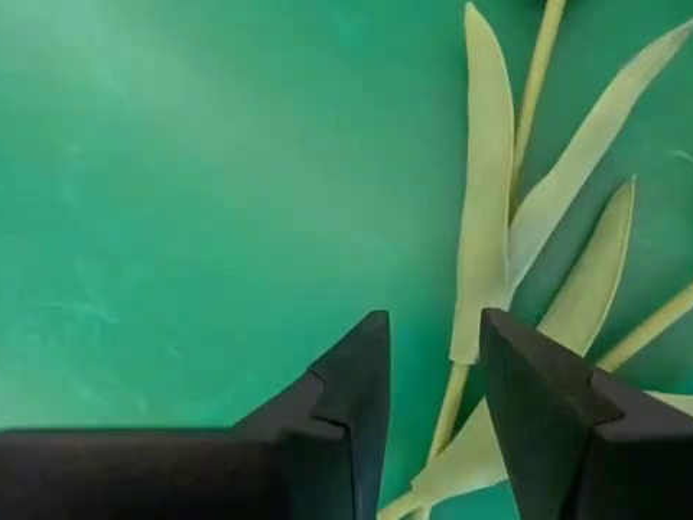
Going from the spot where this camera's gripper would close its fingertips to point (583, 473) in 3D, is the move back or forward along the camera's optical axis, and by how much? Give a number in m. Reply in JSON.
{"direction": "back", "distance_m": 0.049}

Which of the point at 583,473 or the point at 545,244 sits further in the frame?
the point at 545,244

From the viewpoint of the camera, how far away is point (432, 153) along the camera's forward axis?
144mm

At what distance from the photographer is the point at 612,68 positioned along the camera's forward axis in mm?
132

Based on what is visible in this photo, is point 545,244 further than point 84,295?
No

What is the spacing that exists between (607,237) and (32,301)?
0.19 meters

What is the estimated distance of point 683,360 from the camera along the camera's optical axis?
4.95 inches

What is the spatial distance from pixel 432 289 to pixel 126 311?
10.1 cm

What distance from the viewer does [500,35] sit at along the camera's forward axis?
0.450ft

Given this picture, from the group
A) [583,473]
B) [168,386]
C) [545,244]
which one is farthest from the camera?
[168,386]

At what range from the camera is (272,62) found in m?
0.16

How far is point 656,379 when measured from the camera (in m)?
0.13

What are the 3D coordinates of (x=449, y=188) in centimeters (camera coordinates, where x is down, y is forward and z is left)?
(-2.2, 14.2, -3.2)

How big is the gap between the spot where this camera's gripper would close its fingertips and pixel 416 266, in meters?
0.04

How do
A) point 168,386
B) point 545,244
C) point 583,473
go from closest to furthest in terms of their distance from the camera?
point 583,473 → point 545,244 → point 168,386

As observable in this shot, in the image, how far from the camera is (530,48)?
0.14 metres

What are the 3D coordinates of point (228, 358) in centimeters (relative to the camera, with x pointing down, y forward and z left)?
(3.1, 15.2, 3.7)

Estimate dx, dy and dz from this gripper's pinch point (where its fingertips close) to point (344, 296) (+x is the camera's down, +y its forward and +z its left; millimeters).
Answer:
(-7, 39, 20)

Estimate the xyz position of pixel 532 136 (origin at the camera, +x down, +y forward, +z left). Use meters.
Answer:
(-0.037, 0.135, -0.055)

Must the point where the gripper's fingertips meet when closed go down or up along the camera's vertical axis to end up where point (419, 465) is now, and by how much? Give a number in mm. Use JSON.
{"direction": "down", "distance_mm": 43}

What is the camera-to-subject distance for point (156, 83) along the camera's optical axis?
166 mm

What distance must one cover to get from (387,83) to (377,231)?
0.05 meters

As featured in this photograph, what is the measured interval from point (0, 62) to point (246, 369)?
5.72 inches

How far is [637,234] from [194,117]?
146 millimetres

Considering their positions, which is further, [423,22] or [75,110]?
[75,110]

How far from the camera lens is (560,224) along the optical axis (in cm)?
13.2

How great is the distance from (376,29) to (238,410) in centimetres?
13.0
